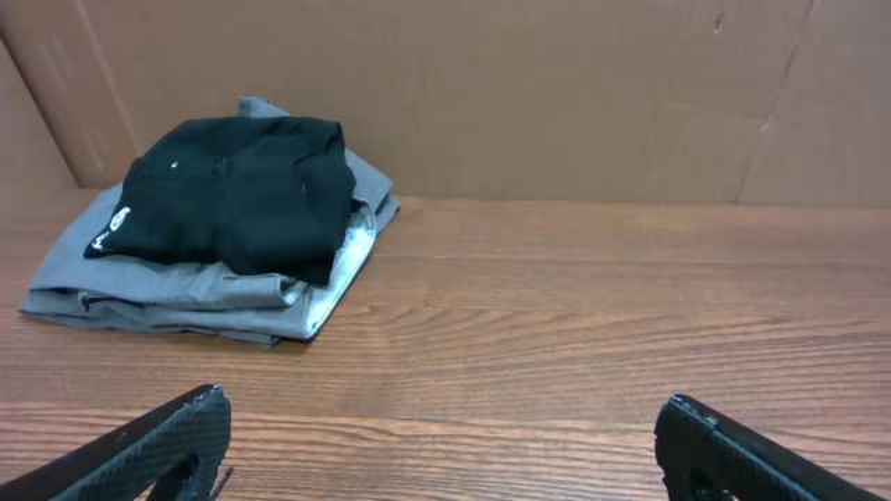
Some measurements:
| the dark garment at pixel (237, 196) distance (gripper tips) (centimeters) | 34 |
